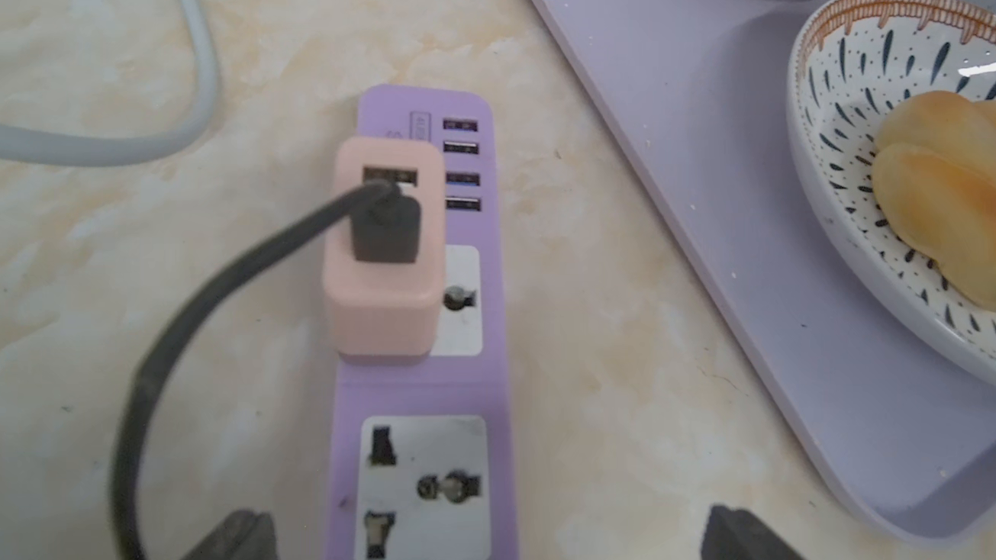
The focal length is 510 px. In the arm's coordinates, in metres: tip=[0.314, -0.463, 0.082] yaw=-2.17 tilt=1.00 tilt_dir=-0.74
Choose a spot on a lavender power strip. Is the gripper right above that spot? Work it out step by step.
Lavender power strip: pixel (421, 463)
Where the gripper would land: (430, 515)
Gap right in the picture ~ -0.003 m
Gap up in the picture ~ 0.011 m
Picture right, in the arm's axes = (cos(yaw), sin(yaw)) = (cos(-2.17), sin(-2.17)) = (-0.564, -0.826)
Picture up, in the arm's axes = (-sin(yaw), cos(yaw)) = (0.826, -0.564)
Move = gap right * picture right + gap up * picture up = -0.003 * (-0.564, -0.826) + 0.011 * (0.826, -0.564) = (0.011, -0.004) m
New position = tip + move = (0.314, -0.463) + (0.011, -0.004) = (0.325, -0.467) m
Distance to move = sqrt(0.011**2 + (-0.004)**2) = 0.012 m
Lined up (within 0.02 m)? 0.012 < 0.02, so yes
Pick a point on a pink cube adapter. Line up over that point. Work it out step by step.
Pink cube adapter: pixel (385, 308)
Where the gripper would land: (430, 515)
Gap right in the picture ~ -0.017 m
Gap up in the picture ~ 0.039 m
Picture right, in the arm's axes = (cos(yaw), sin(yaw)) = (cos(-2.17), sin(-2.17)) = (-0.564, -0.826)
Picture up, in the arm's axes = (-sin(yaw), cos(yaw)) = (0.826, -0.564)
Move = gap right * picture right + gap up * picture up = -0.017 * (-0.564, -0.826) + 0.039 * (0.826, -0.564) = (0.042, -0.008) m
New position = tip + move = (0.314, -0.463) + (0.042, -0.008) = (0.356, -0.471) m
Distance to move = sqrt(0.042**2 + (-0.008)**2) = 0.043 m
Lined up before the move (within 0.02 m)? 0.043 >= 0.02, so no
